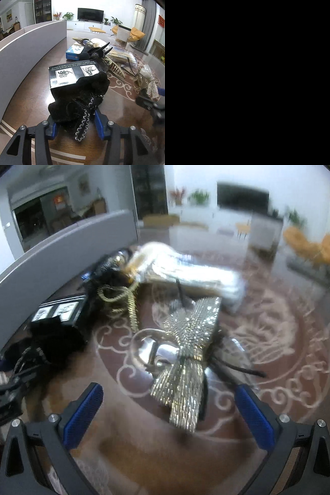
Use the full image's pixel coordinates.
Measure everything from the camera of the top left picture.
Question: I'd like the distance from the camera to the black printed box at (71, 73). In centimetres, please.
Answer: The depth is 12.8 centimetres.

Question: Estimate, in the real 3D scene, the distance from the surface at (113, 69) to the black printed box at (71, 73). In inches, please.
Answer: About 4.7 inches, straight-line.

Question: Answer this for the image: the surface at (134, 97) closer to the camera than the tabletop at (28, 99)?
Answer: No

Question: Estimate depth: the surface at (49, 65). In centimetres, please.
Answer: Approximately 20.1 centimetres.

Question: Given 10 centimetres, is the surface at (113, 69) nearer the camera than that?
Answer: No

